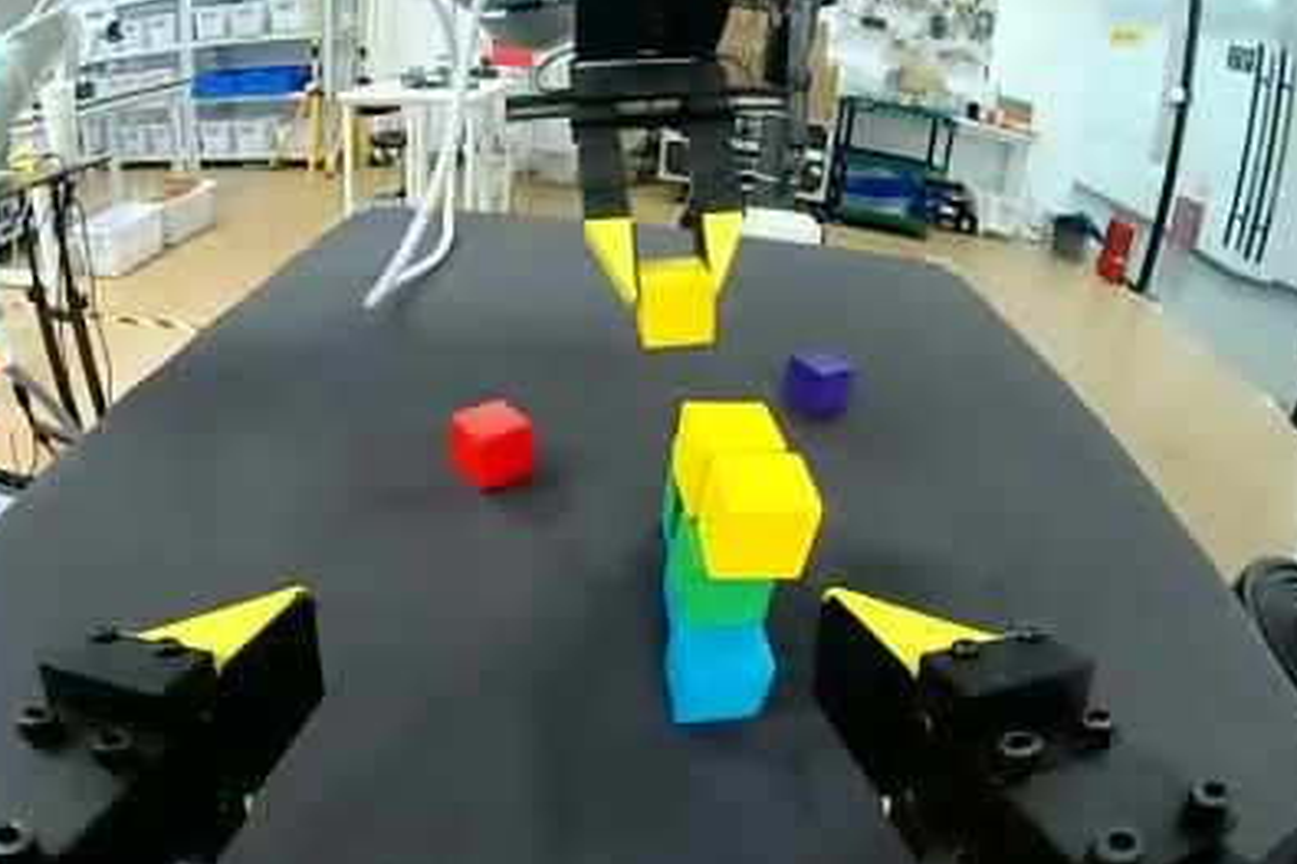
Input: Trimming the picture strip by strip from its bottom, does the placed green cube at (707, 602) survive longer than the purple cube at (815, 379)?
a. yes
b. no
Output: b
Input: If the photo is rotated 90 degrees clockwise, which ends up farther right: the yellow cube at (756, 520) or the purple cube at (815, 379)?
a. the yellow cube
b. the purple cube
Output: b
Input: Which of the red cube at (487, 438) or the yellow cube at (756, 520) could the wrist camera touch with a longer straight move?
a. the red cube
b. the yellow cube
Output: a
Input: If the photo were rotated 90 degrees clockwise, would the purple cube at (815, 379) appear below or above the red cube at (487, 438)?
a. below
b. above
Output: a
Input: If the aim is to nudge the red cube at (487, 438) so it ends up further from the placed green cube at (707, 602), should the gripper contact the red cube at (487, 438) on its left or right side from the camera's perspective?
a. left
b. right
Output: b
Input: If you ran a tape measure from the lens to each object, which of the placed green cube at (707, 602) or the purple cube at (815, 379) would give the smaller reading?
a. the placed green cube
b. the purple cube
Output: a
